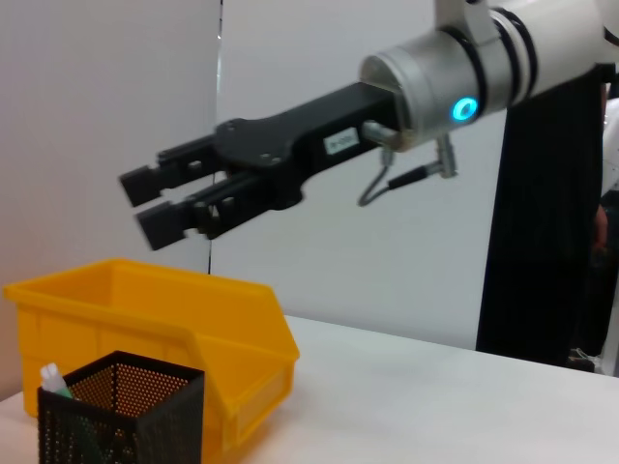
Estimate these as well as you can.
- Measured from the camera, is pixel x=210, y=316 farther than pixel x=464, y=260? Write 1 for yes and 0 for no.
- 0
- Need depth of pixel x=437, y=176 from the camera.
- 78 centimetres
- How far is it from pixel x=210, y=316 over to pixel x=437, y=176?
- 37 centimetres
